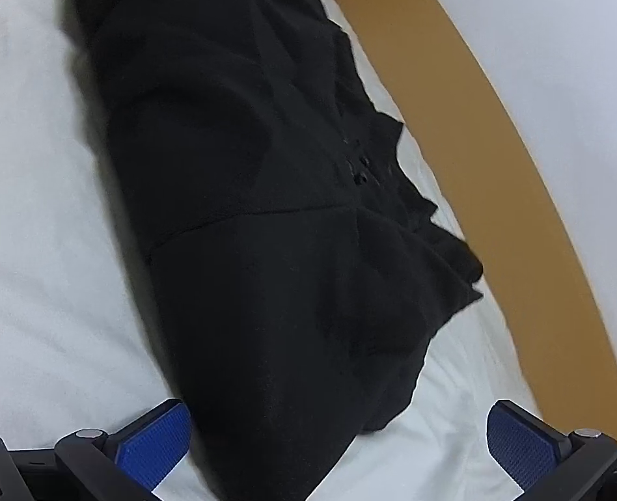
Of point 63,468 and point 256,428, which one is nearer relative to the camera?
point 63,468

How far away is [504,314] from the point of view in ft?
3.26

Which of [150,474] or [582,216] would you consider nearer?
[150,474]

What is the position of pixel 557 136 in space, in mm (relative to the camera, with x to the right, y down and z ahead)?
(536, -258, 951)

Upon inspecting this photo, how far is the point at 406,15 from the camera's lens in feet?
3.48

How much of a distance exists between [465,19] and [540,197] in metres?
0.46

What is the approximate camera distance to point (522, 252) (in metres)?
0.98

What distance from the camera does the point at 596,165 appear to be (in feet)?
3.00

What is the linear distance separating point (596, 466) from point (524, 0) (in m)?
1.19

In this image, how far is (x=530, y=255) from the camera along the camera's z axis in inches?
38.20

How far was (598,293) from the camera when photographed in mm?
916

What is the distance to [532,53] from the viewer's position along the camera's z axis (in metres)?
0.97

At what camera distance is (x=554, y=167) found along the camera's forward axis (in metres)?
0.96

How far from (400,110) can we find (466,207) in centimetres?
26.9

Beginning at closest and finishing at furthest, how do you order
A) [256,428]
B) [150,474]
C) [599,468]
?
1. [599,468]
2. [150,474]
3. [256,428]

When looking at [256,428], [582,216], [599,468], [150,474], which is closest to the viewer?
[599,468]

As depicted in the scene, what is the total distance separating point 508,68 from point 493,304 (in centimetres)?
53.6

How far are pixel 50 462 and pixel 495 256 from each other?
1.03 metres

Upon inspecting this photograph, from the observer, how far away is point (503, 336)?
2.939 feet

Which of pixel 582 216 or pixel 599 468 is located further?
pixel 582 216

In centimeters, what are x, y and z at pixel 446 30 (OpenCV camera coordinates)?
(31.1, -51.8, 102.8)

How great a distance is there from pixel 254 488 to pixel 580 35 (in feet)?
3.76

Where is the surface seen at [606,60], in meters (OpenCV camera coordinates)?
(0.654, -0.444, 0.892)
